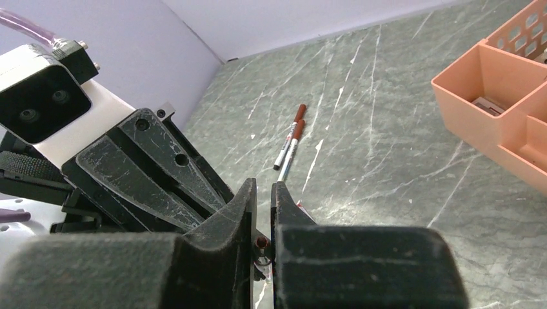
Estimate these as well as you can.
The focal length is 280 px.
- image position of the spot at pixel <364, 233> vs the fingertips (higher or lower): Lower
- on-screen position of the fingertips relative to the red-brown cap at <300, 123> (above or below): Below
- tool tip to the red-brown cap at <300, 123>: 0.384 meters
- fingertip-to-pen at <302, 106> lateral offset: Right: 0.051 meters
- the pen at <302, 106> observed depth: 0.541 meters
